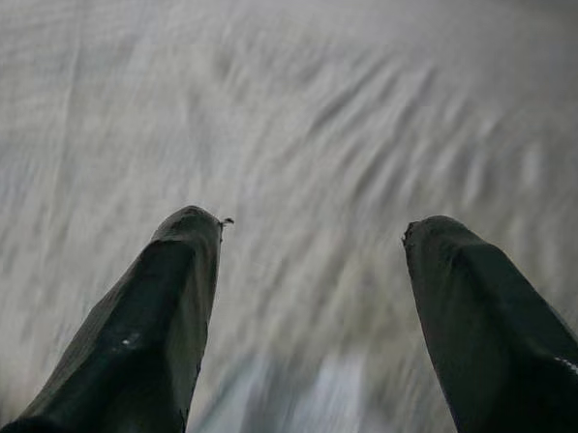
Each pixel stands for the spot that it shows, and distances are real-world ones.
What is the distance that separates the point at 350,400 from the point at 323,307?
0.05 meters

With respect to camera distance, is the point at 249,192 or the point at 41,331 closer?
the point at 41,331

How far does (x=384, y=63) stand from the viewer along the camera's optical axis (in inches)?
20.97

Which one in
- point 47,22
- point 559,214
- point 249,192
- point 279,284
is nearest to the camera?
point 279,284

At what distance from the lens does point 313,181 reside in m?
0.31

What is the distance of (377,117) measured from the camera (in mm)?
417

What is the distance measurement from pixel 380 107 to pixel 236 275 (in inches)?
11.31

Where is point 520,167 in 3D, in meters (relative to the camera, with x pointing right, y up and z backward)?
(0.234, 0.050, -0.399)

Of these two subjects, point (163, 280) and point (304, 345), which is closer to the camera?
point (163, 280)

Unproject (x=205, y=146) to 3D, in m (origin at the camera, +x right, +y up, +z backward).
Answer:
(-0.069, 0.058, -0.319)

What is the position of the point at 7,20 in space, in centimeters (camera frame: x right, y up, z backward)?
(-30.5, 21.2, -41.6)

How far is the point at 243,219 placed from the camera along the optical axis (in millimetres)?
267

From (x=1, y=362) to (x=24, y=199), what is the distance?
0.358ft

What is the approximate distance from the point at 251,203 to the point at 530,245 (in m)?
0.22

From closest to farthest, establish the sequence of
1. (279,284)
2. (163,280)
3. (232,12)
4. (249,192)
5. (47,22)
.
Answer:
(163,280) < (279,284) < (249,192) < (47,22) < (232,12)

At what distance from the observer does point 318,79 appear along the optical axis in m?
0.46

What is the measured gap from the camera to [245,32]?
51.8cm

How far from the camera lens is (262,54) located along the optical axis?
1.563 feet

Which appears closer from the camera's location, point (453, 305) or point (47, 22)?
point (453, 305)

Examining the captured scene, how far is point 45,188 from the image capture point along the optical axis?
0.832 ft

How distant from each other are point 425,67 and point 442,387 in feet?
1.82

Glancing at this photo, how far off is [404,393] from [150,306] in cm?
17.7

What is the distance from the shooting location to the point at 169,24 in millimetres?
489
